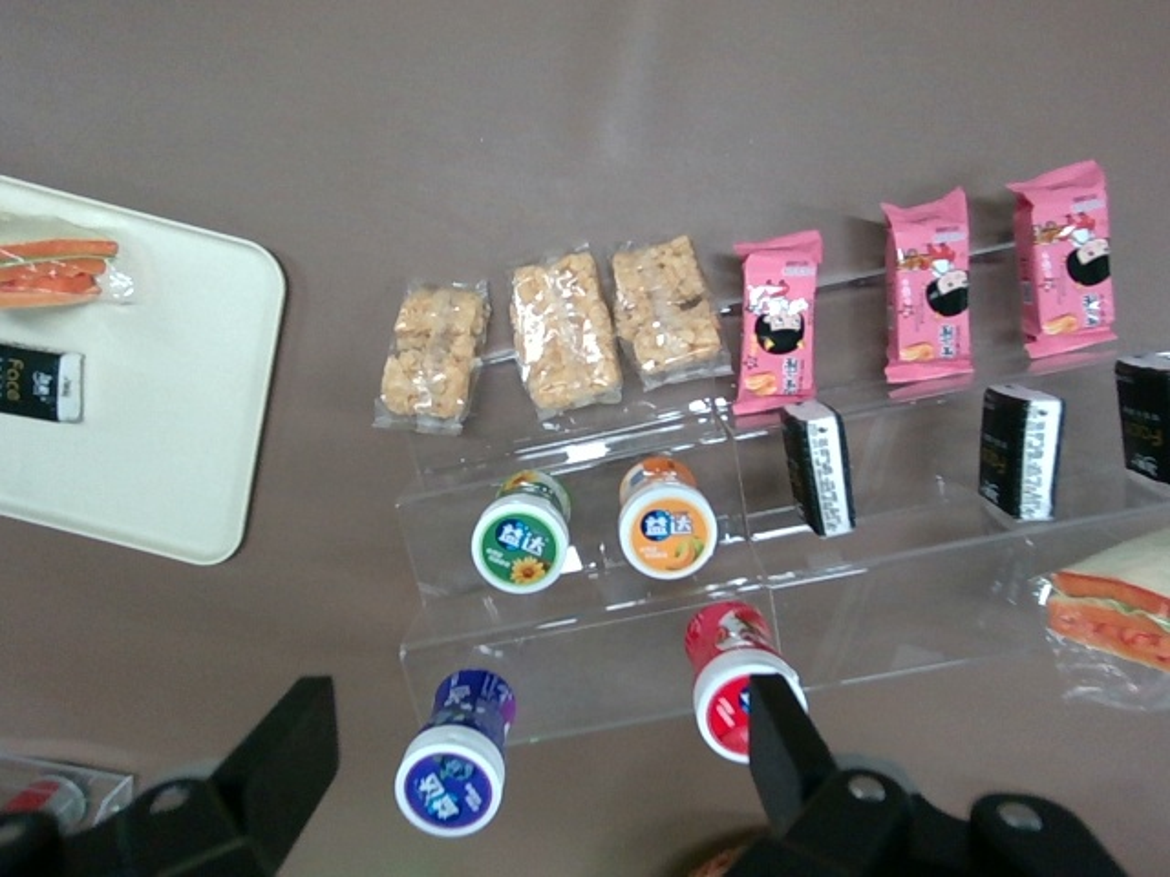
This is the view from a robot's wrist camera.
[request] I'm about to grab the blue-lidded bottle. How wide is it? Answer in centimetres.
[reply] 4.9 centimeters.
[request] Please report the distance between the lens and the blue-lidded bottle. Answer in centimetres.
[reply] 35.7 centimeters.
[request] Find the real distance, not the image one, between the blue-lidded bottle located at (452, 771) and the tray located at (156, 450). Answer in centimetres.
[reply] 38.8 centimeters.
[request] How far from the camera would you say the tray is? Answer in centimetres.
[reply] 56.7 centimeters.
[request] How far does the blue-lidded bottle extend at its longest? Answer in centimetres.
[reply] 9.3 centimeters.
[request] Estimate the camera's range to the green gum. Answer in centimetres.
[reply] 39.9 centimeters.
